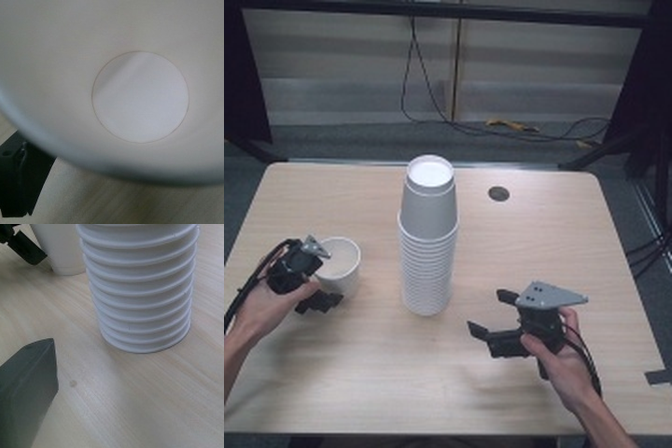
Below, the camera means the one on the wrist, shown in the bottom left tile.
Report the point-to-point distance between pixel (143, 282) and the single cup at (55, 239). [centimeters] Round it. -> My estimate is 17 cm.
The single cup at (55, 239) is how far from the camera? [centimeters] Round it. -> Roughly 29 cm from the viewpoint.
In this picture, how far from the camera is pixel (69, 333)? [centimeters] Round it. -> 24 cm from the camera.
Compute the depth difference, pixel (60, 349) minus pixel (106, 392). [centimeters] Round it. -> By about 4 cm.
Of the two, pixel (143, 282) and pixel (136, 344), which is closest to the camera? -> That would be pixel (143, 282).
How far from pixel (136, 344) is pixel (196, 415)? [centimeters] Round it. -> I get 7 cm.
